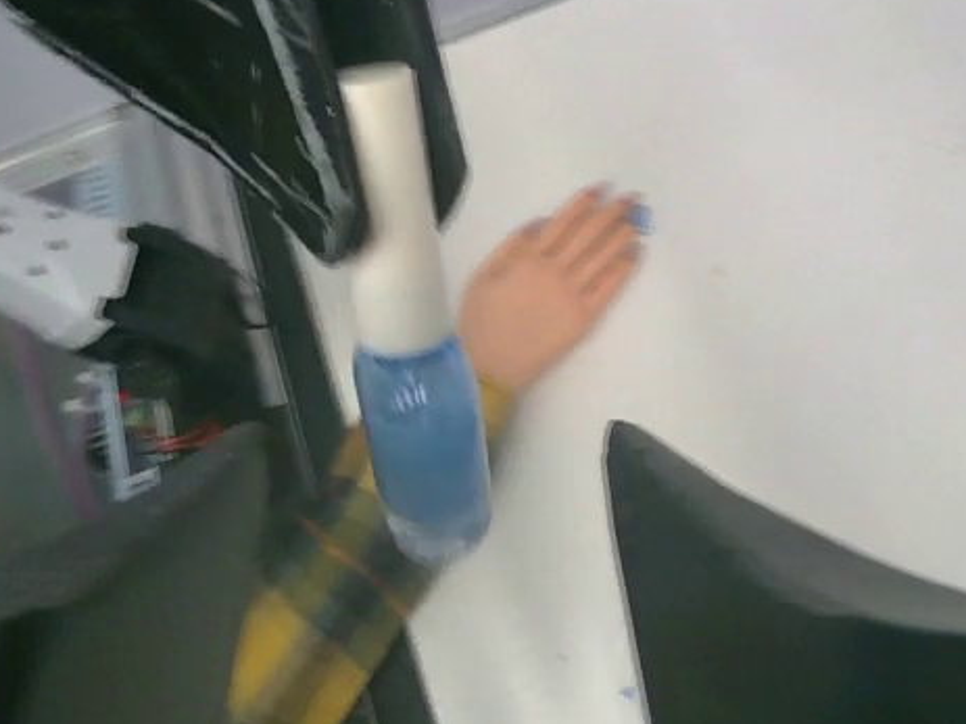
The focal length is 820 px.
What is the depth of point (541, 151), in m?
0.622
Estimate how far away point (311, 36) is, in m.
0.113
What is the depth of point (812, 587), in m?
0.077
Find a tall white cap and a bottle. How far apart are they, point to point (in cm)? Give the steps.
Tall white cap: pixel (401, 303), depth ~ 12.9 cm
Bottle: pixel (420, 393), depth ~ 13.3 cm
Offset across the image ~ 1.5 cm
Depth offset = 13.3 - 12.9 = 0.4 cm
Total distance = sqrt(offset across the image**2 + depth offset**2) = sqrt(1.5**2 + 0.4**2) = 1.6 cm
